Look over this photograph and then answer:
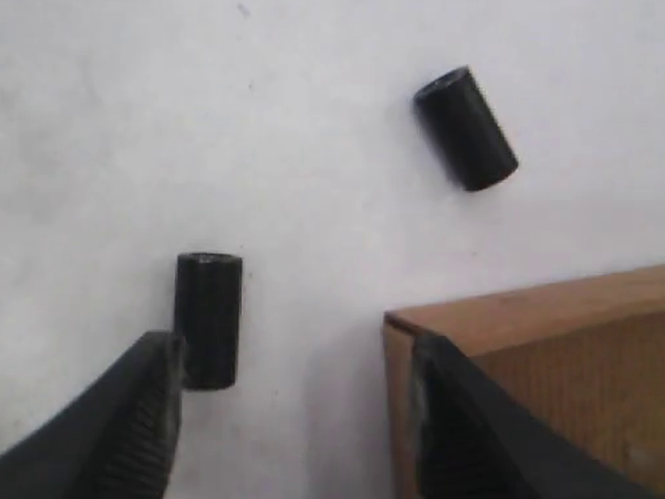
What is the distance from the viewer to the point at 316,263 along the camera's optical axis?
7.60 inches

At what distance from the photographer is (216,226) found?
181mm

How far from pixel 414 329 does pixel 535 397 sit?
66 mm

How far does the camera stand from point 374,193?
0.20 m

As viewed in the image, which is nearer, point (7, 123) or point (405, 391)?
point (7, 123)

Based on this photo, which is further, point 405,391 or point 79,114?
point 405,391

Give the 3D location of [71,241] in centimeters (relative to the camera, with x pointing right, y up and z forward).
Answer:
(-7.0, 0.2, 16.8)

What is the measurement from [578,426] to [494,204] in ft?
0.27

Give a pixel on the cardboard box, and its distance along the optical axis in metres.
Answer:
(574,349), 0.225 metres

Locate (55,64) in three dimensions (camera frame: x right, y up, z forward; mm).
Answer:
(-72, 48, 161)

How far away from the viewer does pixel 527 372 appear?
8.64 inches

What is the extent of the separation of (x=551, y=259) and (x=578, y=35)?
0.07m

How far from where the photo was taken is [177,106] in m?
0.17

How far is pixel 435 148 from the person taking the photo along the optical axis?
0.663ft

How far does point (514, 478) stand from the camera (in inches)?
3.03

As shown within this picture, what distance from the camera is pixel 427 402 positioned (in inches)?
4.37

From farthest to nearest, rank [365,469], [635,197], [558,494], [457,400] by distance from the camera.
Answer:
1. [635,197]
2. [365,469]
3. [457,400]
4. [558,494]

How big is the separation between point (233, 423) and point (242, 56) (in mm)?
106
